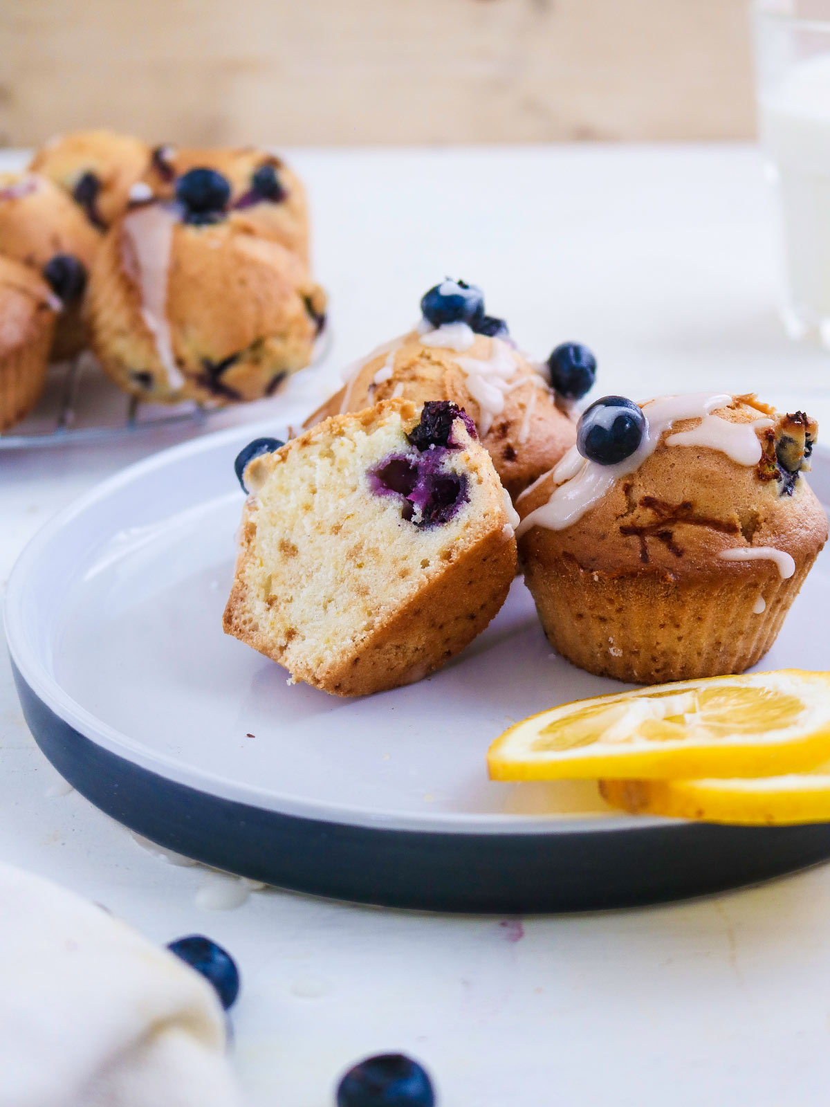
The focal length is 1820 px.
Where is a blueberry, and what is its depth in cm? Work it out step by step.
Pixel: (209, 964)
Endpoints: (182, 938), (238, 994)
Size in the image = √((238 - 182)² + (994 - 938)²) = 79 px
Physical size ≈ 1.4 cm
Depth = focal length × physical size / size in the image = 1820 × 1.4 / 79 = 32.3 cm
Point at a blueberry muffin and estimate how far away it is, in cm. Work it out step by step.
Pixel: (370, 548)
Endpoints: (272, 656), (474, 426)
Size in the image = √((474 - 272)² + (656 - 426)²) = 306 px
Physical size ≈ 6.9 cm
Depth = focal length × physical size / size in the image = 1820 × 6.9 / 306 = 41.0 cm
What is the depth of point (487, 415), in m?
0.440
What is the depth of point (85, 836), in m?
0.375
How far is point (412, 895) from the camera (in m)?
0.348
